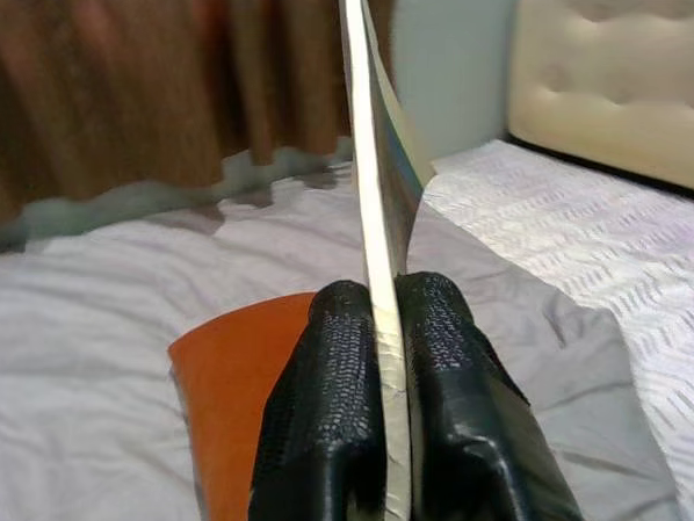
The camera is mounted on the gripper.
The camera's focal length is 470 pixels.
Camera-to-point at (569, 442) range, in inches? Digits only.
15.7

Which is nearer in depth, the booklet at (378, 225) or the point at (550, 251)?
booklet at (378, 225)

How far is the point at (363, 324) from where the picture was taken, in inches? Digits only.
2.9

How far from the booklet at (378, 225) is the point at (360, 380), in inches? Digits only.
1.3

